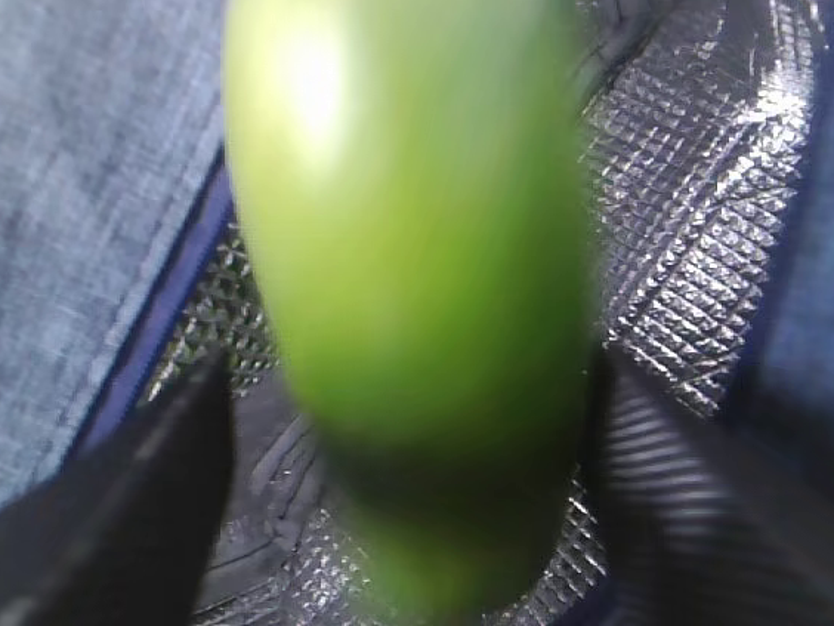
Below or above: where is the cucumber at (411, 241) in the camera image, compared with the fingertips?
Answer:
Above
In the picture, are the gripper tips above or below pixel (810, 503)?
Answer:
Above
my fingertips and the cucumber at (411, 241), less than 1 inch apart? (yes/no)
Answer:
No
